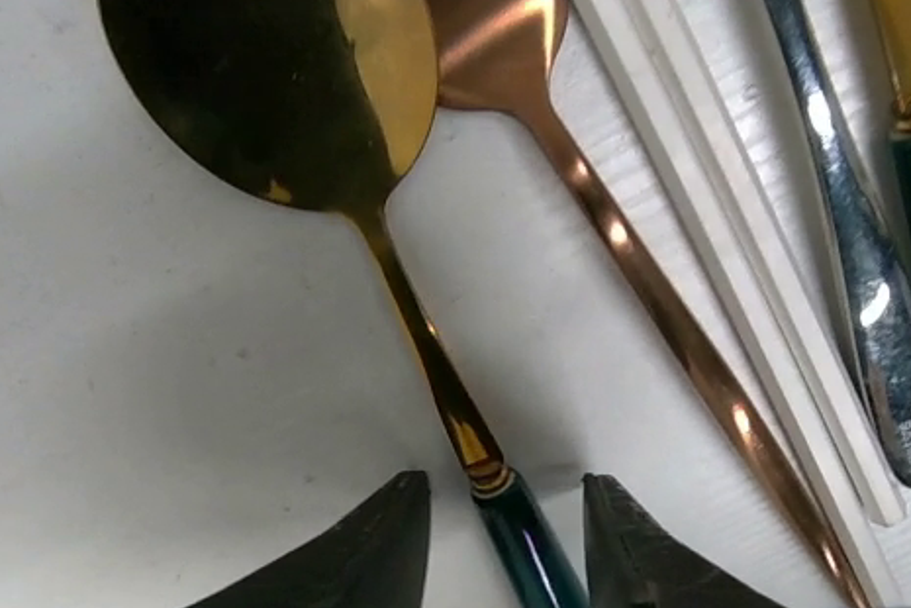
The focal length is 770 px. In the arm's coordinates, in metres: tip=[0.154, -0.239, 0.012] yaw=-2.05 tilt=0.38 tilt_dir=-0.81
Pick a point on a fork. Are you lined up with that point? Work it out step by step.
Fork: pixel (500, 0)
Going straight down, the gripper lands at: (500, 486)
Offset right in the image ≈ 0.002 m
Offset up in the image ≈ 0.085 m
Image right, in the arm's axes = (cos(yaw), sin(yaw)) = (cos(-2.05), sin(-2.05)) = (-0.461, -0.887)
Image up, in the arm's axes = (-sin(yaw), cos(yaw)) = (0.887, -0.461)
Move = offset right * image right + offset up * image up = 0.002 * (-0.461, -0.887) + 0.085 * (0.887, -0.461) = (0.074, -0.041) m
Target = tip + move = (0.154, -0.239) + (0.074, -0.041) = (0.228, -0.280) m
Distance to move = sqrt(0.074^2 + (-0.041)^2) = 0.085 m
Lined up (within 0.02 m)? 0.085 >= 0.02, so no
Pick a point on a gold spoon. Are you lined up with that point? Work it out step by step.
Gold spoon: pixel (275, 42)
Going straight down, the gripper lands at: (500, 486)
Offset right in the image ≈ -0.029 m
Offset up in the image ≈ 0.081 m
Image right, in the arm's axes = (cos(yaw), sin(yaw)) = (cos(-2.05), sin(-2.05)) = (-0.461, -0.887)
Image up, in the arm's axes = (-sin(yaw), cos(yaw)) = (0.887, -0.461)
Move = offset right * image right + offset up * image up = -0.029 * (-0.461, -0.887) + 0.081 * (0.887, -0.461) = (0.085, -0.012) m
Target = tip + move = (0.154, -0.239) + (0.085, -0.012) = (0.239, -0.251) m
Distance to move = sqrt(0.085^2 + (-0.012)^2) = 0.086 m
Lined up (within 0.02 m)? 0.086 >= 0.02, so no
